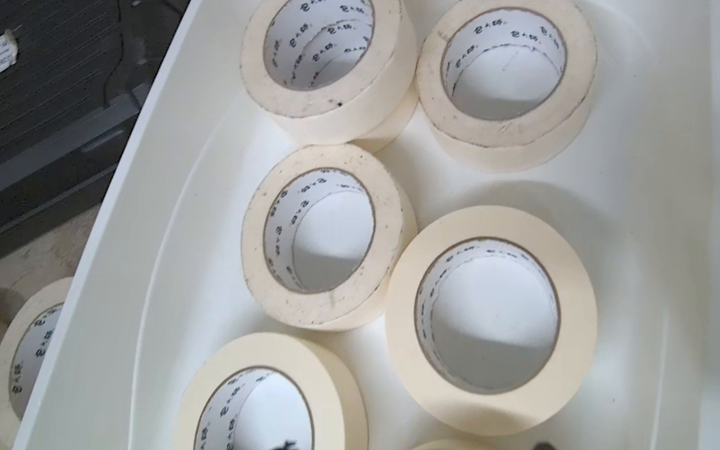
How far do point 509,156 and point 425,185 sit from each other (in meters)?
0.066

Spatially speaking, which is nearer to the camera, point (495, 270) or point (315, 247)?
point (495, 270)

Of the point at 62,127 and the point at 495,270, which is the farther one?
the point at 62,127

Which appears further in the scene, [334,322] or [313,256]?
[313,256]

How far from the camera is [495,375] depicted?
267 millimetres

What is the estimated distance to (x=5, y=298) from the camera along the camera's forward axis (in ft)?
1.453

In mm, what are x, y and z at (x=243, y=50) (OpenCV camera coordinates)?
(-77, -111, 317)

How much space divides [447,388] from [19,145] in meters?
0.358

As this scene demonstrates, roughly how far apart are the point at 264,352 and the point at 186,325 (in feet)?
0.278

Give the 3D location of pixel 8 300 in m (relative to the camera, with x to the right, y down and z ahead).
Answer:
(-0.310, 0.062, 0.441)

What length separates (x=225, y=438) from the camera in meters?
0.310

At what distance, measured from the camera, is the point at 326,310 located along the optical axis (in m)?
0.280

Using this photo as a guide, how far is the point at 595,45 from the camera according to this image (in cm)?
26.3

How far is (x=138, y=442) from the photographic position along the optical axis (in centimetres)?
32.2

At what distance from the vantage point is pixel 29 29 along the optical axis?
414 mm

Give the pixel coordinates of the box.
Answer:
(665,160)

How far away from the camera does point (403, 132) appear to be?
0.338 m

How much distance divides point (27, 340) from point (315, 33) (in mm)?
307
